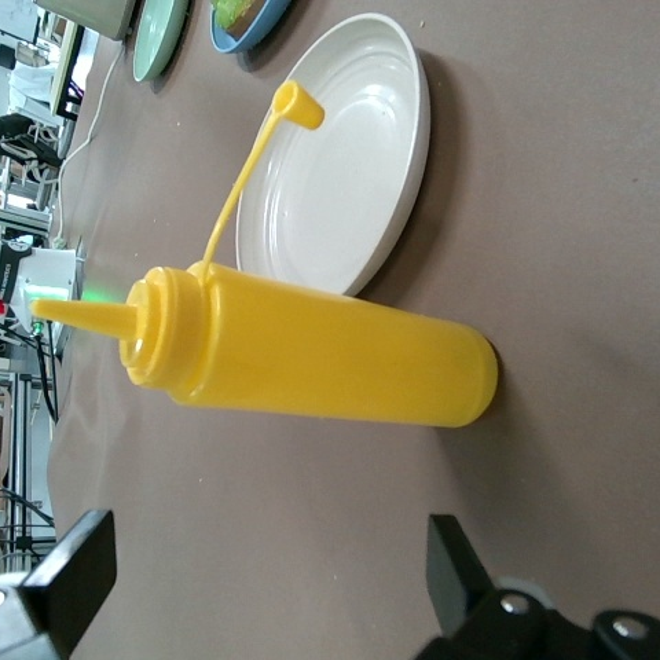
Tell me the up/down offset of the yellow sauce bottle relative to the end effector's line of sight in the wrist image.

up: 6 centimetres

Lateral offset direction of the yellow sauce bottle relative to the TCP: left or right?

left

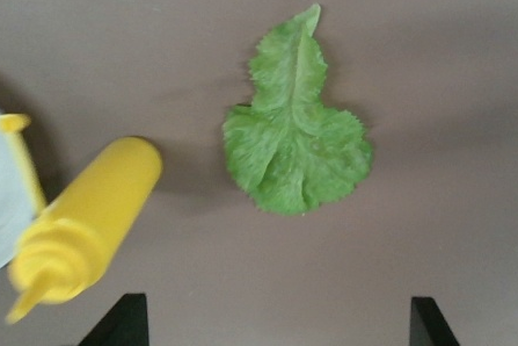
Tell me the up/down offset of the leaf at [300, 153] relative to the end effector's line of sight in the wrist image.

up: 3 centimetres

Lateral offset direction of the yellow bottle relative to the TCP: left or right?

left

